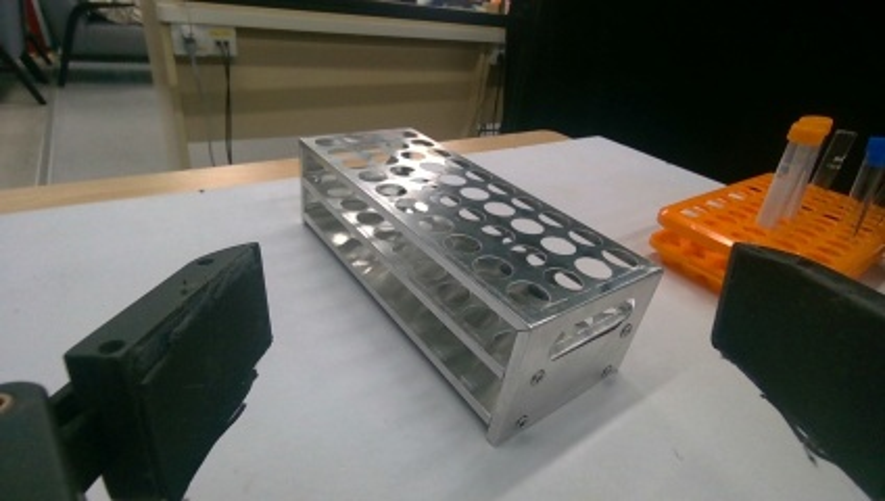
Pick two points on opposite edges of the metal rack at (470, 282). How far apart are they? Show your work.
Physical span: about 25.8 cm
Edge pixels: (300, 200), (612, 374)
Span in the image = sqrt((612 - 300)^2 + (374 - 200)^2) = 357 px
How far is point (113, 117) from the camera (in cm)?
258.2
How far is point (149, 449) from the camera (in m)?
0.06
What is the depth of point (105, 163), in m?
2.03
